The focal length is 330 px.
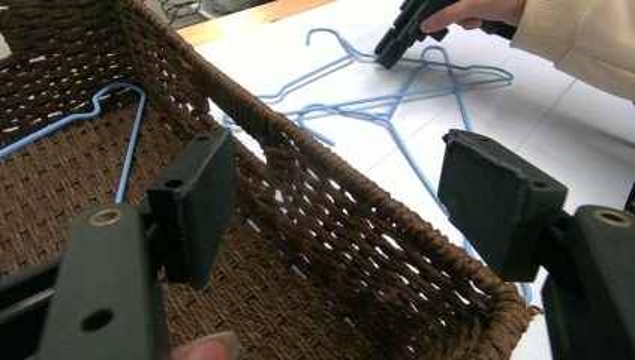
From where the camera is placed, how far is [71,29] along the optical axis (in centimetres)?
28.1

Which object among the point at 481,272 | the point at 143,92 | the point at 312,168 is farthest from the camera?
the point at 143,92

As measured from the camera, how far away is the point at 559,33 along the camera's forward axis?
331 millimetres

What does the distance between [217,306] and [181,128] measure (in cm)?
16.6

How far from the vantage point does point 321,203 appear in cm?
18.5

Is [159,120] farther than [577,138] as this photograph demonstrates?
No

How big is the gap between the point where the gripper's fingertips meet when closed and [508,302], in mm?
82

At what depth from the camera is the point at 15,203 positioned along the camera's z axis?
253mm

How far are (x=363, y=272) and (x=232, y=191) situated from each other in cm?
9.9

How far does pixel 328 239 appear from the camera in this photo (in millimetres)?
191

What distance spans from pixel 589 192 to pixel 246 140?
0.351 meters

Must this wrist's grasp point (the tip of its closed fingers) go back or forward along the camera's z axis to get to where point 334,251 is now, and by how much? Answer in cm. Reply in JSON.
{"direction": "forward", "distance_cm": 8.3}

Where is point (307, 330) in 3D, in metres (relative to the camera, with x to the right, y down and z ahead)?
(-0.006, 0.099, 0.214)

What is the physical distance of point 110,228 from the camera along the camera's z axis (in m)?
0.067

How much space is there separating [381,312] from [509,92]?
0.389 metres

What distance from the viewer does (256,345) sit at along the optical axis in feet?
0.672

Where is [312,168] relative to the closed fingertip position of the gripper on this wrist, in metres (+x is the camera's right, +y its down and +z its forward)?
(-0.008, -0.002, 0.071)

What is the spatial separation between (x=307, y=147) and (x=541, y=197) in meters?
0.114

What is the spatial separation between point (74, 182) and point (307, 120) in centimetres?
22.4

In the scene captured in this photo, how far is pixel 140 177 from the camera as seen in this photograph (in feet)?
0.923

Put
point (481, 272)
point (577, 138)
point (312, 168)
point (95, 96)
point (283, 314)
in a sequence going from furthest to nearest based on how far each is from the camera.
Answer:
point (577, 138) → point (95, 96) → point (283, 314) → point (312, 168) → point (481, 272)

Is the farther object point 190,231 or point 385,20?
point 385,20

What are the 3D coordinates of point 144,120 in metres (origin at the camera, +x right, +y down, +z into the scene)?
(-0.175, -0.060, 0.327)

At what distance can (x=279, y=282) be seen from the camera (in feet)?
0.763

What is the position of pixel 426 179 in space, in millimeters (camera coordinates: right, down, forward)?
(106, -1, 316)

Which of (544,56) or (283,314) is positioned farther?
(544,56)

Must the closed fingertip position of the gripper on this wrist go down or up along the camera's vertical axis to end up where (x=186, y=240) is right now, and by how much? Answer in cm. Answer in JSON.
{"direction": "down", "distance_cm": 1.9}
